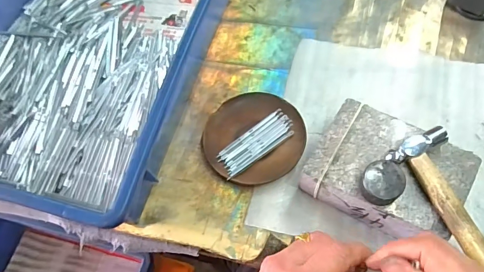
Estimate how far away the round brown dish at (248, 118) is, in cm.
42.2
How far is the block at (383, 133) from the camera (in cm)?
37.5
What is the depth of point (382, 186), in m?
0.320
